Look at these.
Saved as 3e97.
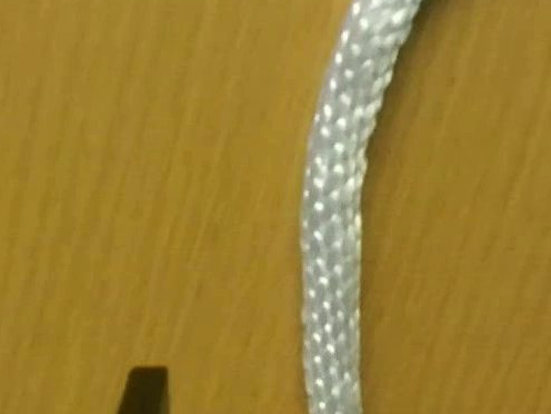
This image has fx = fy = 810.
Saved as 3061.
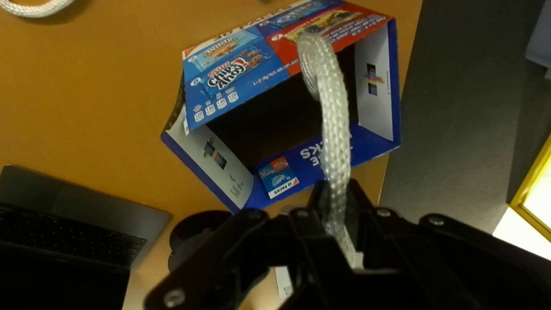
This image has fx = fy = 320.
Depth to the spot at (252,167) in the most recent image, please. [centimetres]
49.5cm
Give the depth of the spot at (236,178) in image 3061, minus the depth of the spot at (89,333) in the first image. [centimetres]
24.3cm
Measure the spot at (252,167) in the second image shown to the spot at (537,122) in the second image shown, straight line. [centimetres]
243.3cm
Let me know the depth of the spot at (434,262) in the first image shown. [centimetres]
19.3cm
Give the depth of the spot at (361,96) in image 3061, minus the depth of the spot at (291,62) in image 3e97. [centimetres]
24.3cm
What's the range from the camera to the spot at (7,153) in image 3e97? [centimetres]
17.8cm
